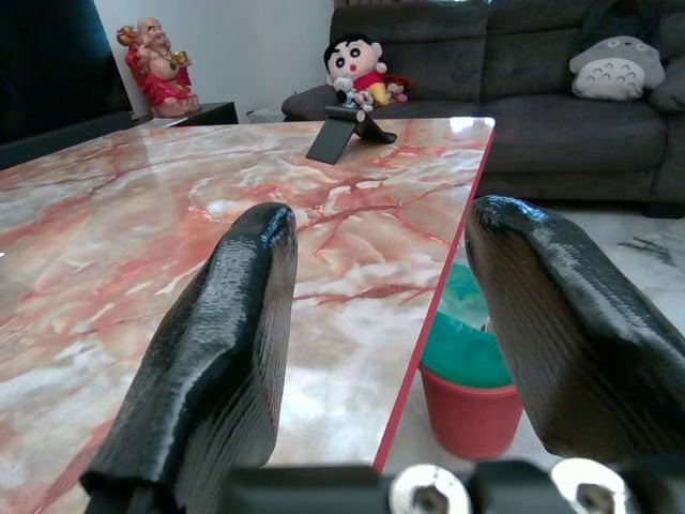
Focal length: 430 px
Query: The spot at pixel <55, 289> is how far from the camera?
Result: 38.0 centimeters.
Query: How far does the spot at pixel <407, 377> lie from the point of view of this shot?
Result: 24.6 centimeters.
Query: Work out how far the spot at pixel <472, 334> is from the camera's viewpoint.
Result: 80.5 centimeters.
